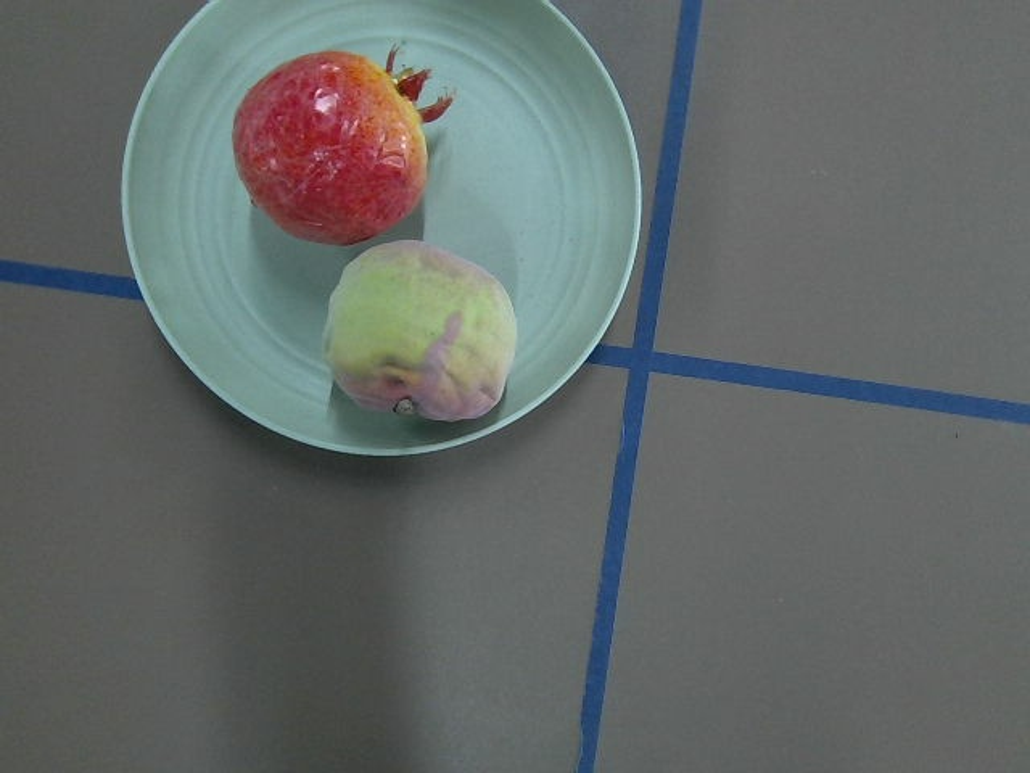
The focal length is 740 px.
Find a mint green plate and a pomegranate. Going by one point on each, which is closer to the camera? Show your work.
Mint green plate: at (535, 169), depth ≈ 35.2 cm
Pomegranate: at (327, 129), depth ≈ 28.1 cm
Depths: 28.1 < 35.2
Closer to the camera: pomegranate
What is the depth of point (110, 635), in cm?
34.7
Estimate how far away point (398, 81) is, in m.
0.317
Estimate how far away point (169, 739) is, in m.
0.349
